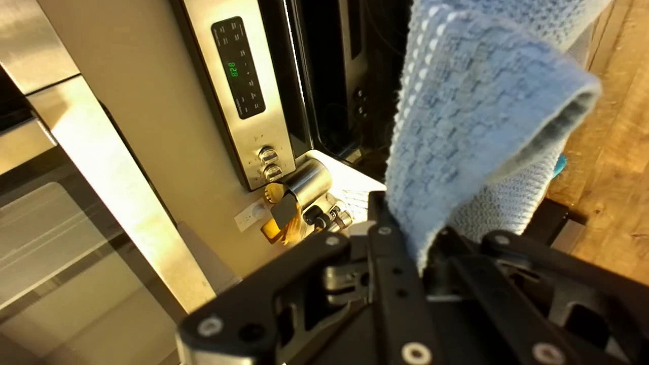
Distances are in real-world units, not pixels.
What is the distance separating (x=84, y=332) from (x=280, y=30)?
2.576 feet

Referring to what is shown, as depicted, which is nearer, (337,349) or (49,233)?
(337,349)

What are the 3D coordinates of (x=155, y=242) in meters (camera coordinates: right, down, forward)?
(-0.267, 0.093, 0.582)

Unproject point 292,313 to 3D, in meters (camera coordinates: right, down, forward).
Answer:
(-0.009, 0.036, 0.102)

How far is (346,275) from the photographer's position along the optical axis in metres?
0.12

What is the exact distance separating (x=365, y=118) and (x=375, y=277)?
4.036 ft

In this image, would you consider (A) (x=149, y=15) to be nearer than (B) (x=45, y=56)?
No

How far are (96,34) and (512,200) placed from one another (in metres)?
0.86

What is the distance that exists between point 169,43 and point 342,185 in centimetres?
67.4

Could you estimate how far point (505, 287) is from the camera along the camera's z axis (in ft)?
0.30

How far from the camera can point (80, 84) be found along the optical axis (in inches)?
16.61

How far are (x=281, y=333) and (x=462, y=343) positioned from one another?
1.74 inches

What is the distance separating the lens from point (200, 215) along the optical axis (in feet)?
3.63

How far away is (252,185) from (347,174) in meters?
0.31

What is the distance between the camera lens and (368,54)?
1165 mm

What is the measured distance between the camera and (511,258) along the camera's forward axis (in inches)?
4.47

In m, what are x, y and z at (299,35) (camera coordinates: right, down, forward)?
(-0.071, -0.388, 0.974)

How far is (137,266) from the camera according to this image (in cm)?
65.2

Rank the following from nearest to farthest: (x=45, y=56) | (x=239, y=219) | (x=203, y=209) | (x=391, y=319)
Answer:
(x=391, y=319), (x=45, y=56), (x=203, y=209), (x=239, y=219)

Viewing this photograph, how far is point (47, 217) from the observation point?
472 mm

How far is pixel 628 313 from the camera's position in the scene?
9.0cm

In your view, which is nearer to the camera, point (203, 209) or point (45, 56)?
point (45, 56)

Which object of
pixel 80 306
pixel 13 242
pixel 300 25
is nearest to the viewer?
pixel 13 242
